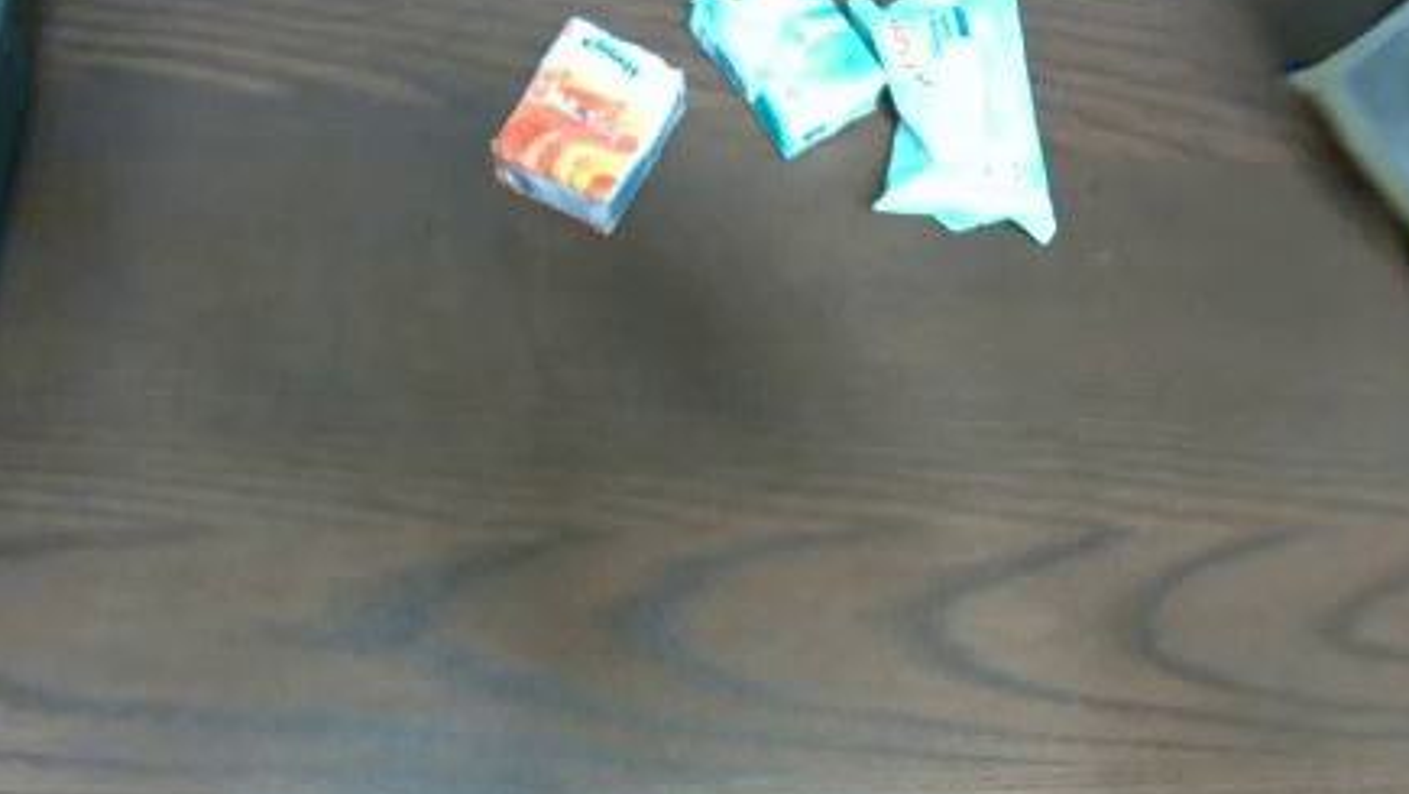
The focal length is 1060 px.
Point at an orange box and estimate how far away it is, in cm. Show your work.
Pixel: (607, 98)
Opposite edges: (543, 203), (636, 47)
Span in the image = sqrt((636 - 543)^2 + (203 - 47)^2) = 182 px
Actual span: about 7.6 cm
Distance from the camera = focal length * actual span / span in the image = 1060 * 7.6 / 182 = 44.3 cm
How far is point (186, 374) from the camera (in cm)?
39.5
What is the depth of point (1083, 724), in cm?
43.2
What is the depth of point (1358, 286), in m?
0.50
